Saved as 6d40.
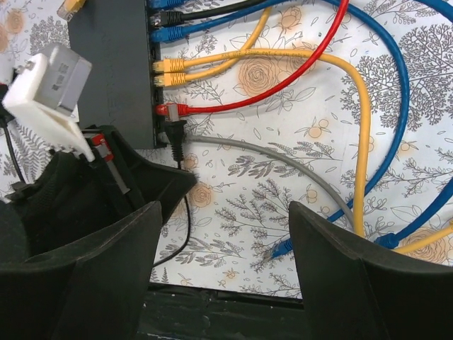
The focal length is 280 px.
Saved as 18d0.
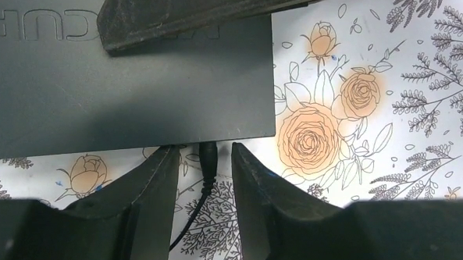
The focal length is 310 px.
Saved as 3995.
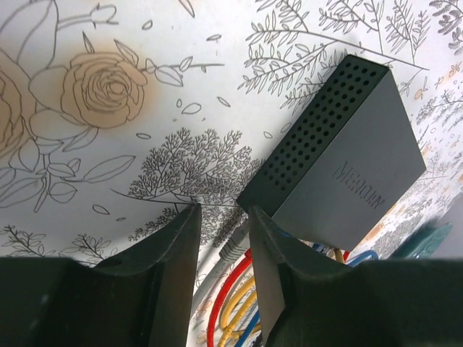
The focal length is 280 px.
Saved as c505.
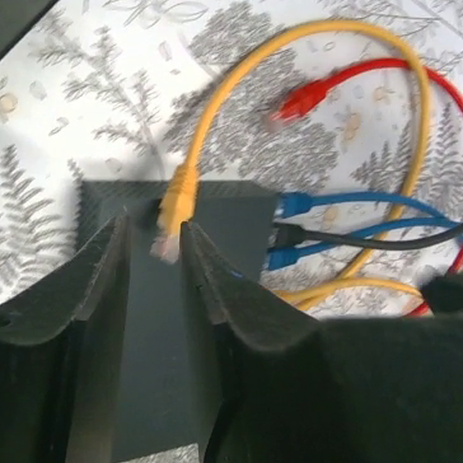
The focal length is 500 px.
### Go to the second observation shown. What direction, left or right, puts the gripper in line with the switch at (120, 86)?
Pretty sure it's left.

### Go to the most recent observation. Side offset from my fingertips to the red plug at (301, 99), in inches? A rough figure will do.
Best guess: 3 inches to the right.

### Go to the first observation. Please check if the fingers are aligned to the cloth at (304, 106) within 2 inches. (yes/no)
no

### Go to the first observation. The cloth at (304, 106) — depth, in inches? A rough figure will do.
Depth: 10 inches.

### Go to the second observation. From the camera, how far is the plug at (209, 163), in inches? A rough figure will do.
The plug at (209, 163) sits about 6 inches away.

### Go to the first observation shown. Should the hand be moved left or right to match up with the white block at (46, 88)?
That's left.

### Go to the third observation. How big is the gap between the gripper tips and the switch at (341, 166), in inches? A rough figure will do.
Estimated at 3 inches.

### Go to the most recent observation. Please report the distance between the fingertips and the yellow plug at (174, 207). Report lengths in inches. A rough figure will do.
It measures 2 inches.

